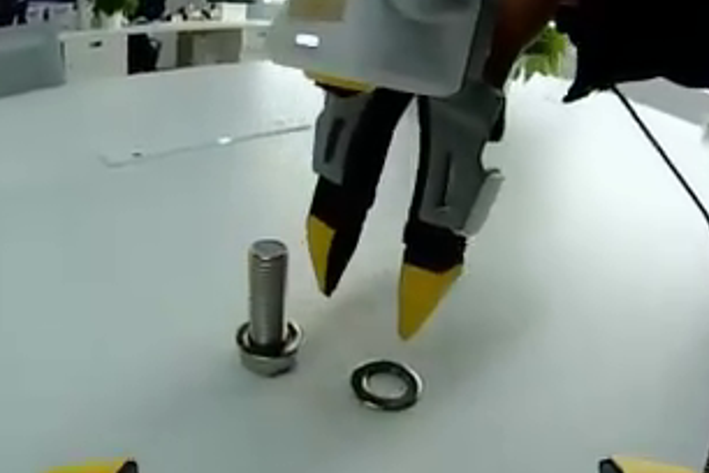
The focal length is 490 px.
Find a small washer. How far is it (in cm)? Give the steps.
Pixel: (369, 369)
Endpoints: (353, 386), (420, 386)
Apparent span = 420 - 353 = 67 px
True span ≈ 3.5 cm
Distance from the camera = focal length · true span / apparent span = 490 · 3.5 / 67 = 25.6 cm
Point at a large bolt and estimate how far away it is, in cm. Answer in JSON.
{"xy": [267, 337], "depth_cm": 24.3}
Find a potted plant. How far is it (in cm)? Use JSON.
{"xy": [112, 1], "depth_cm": 285.8}
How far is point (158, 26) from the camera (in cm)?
290.6
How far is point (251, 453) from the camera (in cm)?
20.1
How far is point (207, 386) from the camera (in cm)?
23.4
